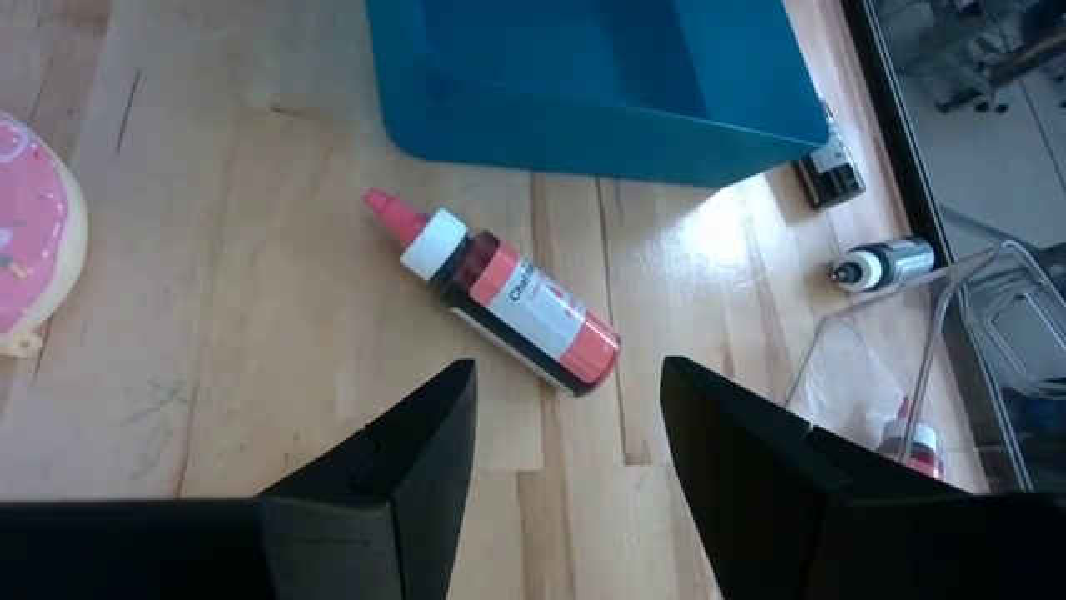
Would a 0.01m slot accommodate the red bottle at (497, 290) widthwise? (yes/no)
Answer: No
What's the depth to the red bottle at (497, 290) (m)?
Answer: About 0.207m
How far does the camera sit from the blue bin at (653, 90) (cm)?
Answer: About 35.2cm
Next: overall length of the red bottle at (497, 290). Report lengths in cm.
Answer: About 11.8cm
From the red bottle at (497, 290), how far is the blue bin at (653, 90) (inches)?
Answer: About 8.5in
